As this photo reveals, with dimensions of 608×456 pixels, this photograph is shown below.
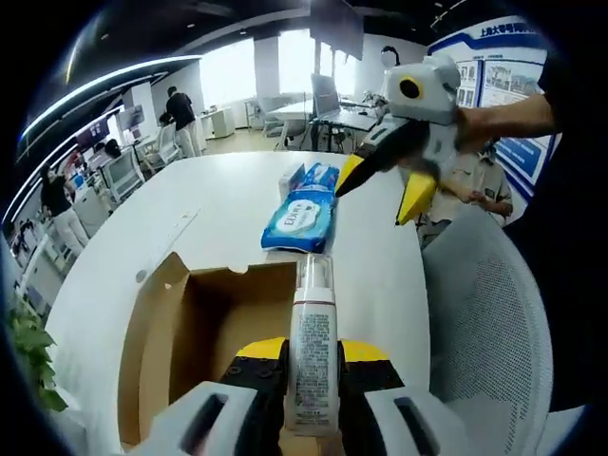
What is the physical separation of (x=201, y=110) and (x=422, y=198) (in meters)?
4.925

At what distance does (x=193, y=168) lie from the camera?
0.735m

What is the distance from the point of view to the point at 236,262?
0.365 m

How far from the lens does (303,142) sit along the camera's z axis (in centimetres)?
229.9

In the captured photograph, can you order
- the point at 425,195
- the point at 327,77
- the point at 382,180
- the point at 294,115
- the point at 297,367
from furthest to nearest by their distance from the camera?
the point at 294,115, the point at 327,77, the point at 382,180, the point at 425,195, the point at 297,367

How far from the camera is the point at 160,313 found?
0.754 ft

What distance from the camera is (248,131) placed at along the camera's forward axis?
3.651 meters

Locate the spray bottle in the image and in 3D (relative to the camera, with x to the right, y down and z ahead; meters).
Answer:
[313, 351], at (0.000, 0.055, 0.094)

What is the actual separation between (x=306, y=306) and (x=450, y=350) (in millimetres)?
281

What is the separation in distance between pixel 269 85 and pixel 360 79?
1885mm

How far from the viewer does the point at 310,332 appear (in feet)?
0.336

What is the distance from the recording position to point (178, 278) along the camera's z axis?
0.820ft

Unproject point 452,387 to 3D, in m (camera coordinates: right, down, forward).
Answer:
(0.205, 0.207, 0.182)

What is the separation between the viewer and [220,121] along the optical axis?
3.235m

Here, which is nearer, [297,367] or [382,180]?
[297,367]

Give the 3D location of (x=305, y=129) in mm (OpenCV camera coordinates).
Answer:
(-91, -1416, 2144)

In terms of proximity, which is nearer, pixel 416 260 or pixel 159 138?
pixel 416 260

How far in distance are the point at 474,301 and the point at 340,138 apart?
1.957 meters
